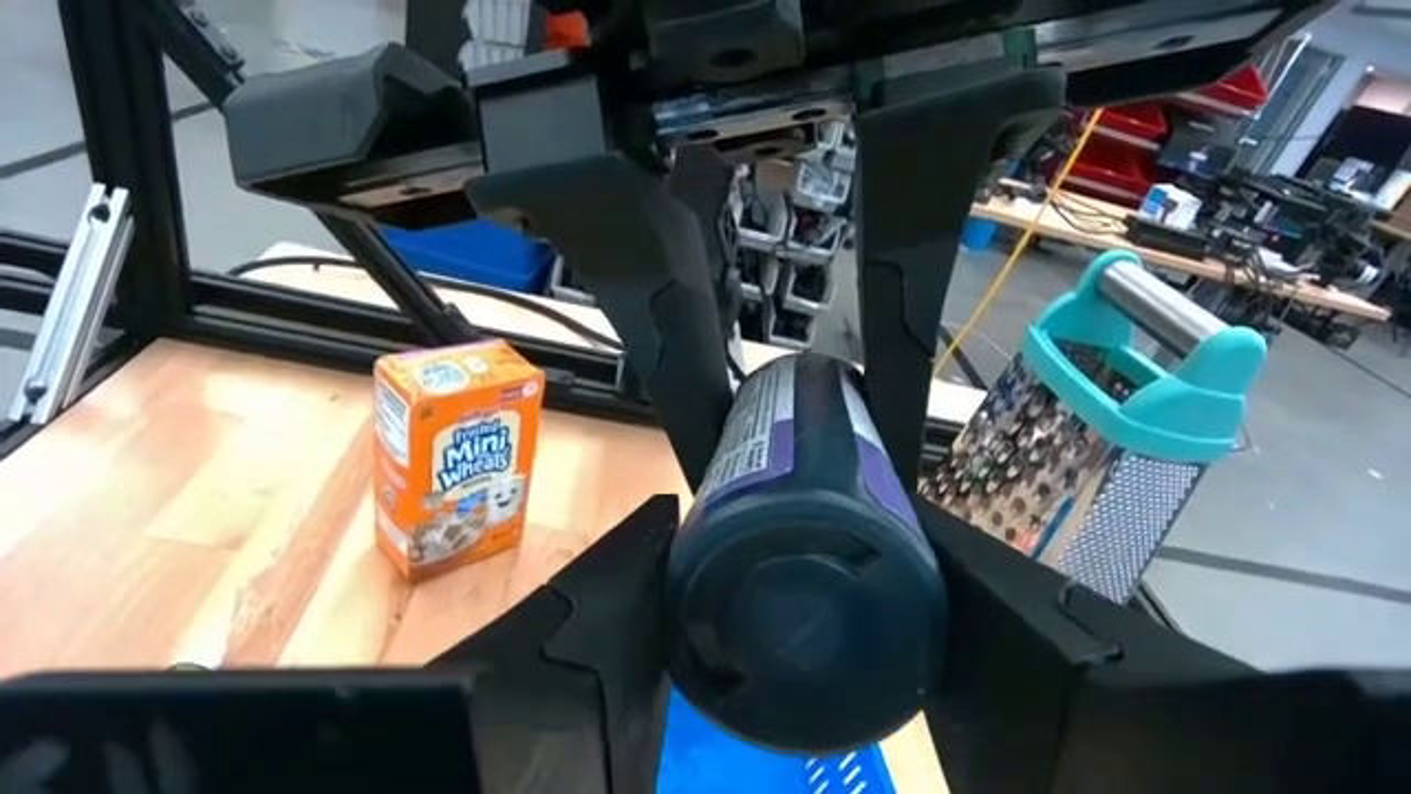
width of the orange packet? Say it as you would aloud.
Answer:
eight centimetres
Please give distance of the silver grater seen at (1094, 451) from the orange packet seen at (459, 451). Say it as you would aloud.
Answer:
thirty-three centimetres
